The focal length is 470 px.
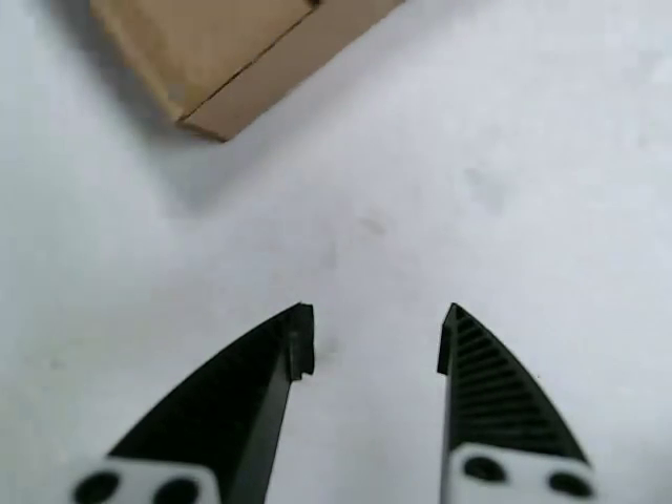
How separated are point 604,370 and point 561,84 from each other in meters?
0.123

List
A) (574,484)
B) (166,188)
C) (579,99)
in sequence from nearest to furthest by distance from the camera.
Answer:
(574,484) → (579,99) → (166,188)

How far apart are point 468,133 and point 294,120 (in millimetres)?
77

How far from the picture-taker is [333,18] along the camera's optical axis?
0.175m

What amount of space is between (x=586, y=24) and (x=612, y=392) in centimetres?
15.6

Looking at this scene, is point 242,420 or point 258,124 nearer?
point 242,420

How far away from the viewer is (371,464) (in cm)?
22.1

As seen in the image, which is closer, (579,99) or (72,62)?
(579,99)

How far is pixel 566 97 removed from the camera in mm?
199

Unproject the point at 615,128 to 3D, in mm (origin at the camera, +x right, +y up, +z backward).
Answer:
(116, 51, -198)

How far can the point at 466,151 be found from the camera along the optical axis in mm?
205

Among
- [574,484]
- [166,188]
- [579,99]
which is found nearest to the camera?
[574,484]

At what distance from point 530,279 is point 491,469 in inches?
5.74

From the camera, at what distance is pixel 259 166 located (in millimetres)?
216

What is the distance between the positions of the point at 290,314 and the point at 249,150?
112 millimetres

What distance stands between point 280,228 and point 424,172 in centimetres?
6.9

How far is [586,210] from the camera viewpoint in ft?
0.661

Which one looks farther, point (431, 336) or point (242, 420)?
point (431, 336)

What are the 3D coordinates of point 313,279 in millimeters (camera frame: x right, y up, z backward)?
(-11, -13, -217)

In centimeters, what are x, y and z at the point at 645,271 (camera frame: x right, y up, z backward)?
(13.0, -0.8, -20.1)

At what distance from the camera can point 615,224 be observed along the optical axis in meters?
0.201

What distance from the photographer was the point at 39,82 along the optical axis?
0.738ft

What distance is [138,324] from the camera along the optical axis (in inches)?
9.00
